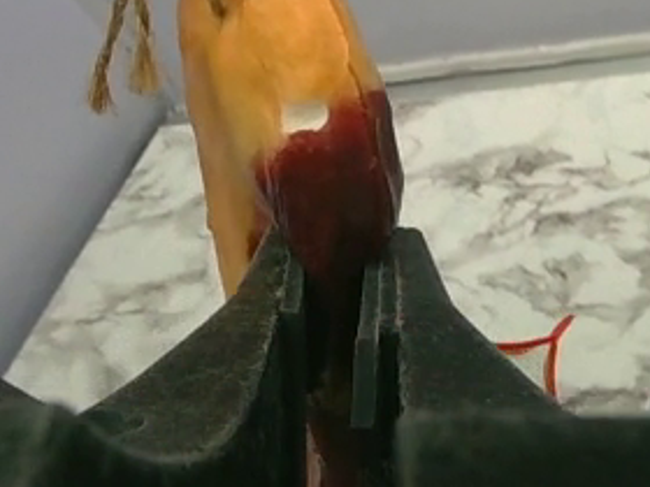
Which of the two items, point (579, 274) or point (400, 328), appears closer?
point (400, 328)

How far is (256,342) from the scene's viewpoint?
0.098 meters

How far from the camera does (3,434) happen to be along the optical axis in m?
0.037

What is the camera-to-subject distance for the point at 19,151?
2.619 feet

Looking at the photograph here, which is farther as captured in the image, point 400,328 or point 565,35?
point 565,35

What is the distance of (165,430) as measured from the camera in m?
0.074

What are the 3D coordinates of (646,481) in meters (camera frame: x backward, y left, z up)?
(-0.033, -0.012, -0.008)

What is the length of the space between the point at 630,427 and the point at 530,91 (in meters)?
0.623

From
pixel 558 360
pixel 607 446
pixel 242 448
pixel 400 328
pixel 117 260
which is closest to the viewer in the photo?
pixel 607 446

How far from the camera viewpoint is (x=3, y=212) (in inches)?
31.09

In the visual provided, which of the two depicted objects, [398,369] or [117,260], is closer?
[398,369]

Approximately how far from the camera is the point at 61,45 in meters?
0.825

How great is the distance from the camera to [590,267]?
51.5 centimetres

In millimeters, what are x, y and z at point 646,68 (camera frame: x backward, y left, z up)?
(-586, -214, 116)

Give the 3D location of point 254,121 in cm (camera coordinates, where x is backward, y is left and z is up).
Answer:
(-12.4, 0.9, 1.7)

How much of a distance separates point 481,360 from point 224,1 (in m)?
0.066

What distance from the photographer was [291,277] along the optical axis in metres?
0.121

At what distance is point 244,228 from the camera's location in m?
0.147

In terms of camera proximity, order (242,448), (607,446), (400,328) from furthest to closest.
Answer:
(400,328)
(242,448)
(607,446)

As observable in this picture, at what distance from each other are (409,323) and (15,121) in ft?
2.467

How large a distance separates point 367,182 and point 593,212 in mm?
447

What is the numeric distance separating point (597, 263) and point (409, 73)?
270 millimetres

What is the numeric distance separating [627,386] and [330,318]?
1.219 ft
